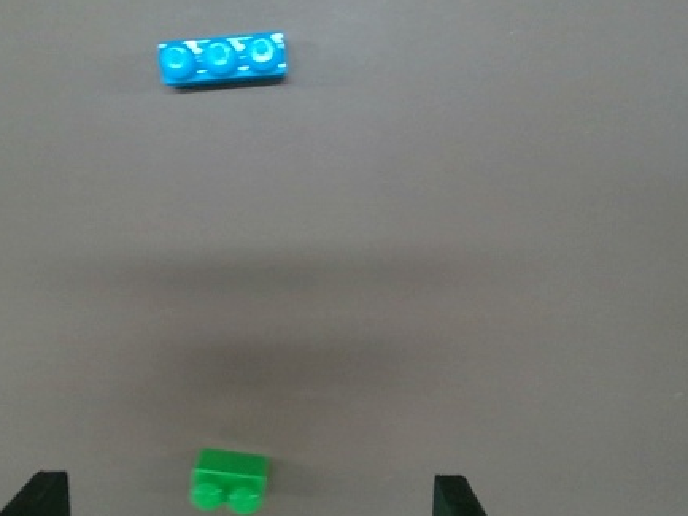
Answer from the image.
Input: If I want the jaws centered on the block at (243, 57) vertically in the wrist view, how far up or down do I go?
Output: Up: 18.3 centimetres.
Input: how far forward along the gripper's axis is the green brick at (229, 478) relative to the finger tips
Output: Roughly 36.0 centimetres.
Input: How far is the block at (243, 57) beyond where the jaws currently end, along the gripper axis?
Output: Roughly 31.5 centimetres.
Input: how much left or right till im lined up with the block at (243, 57)
Output: Left: 2.7 centimetres.
Input: I need to line up with the green brick at (229, 478). How far sideways?
Output: Left: 4.5 centimetres.
